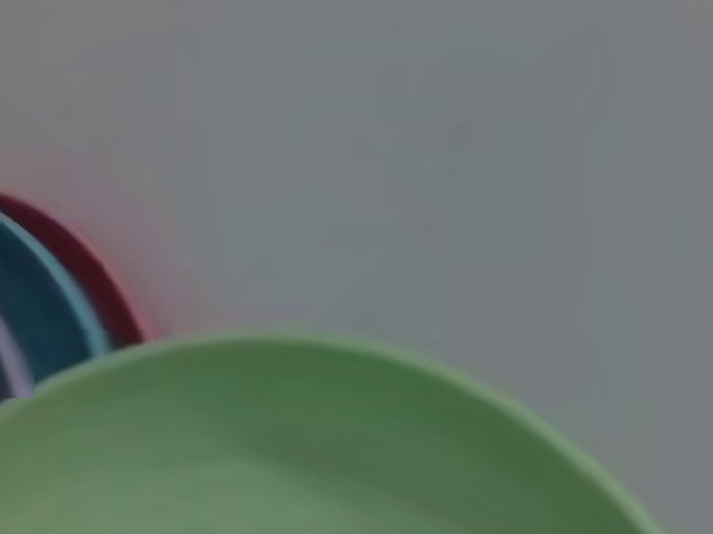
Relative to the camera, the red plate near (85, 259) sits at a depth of 47.1 cm.
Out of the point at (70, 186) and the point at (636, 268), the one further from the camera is the point at (70, 186).
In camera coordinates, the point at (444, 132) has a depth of 42.6 cm.
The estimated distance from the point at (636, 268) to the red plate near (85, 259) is 19.5 cm.
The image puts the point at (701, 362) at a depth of 39.5 cm.
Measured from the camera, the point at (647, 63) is 39.6 cm away.
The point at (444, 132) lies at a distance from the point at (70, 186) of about 14.8 cm.
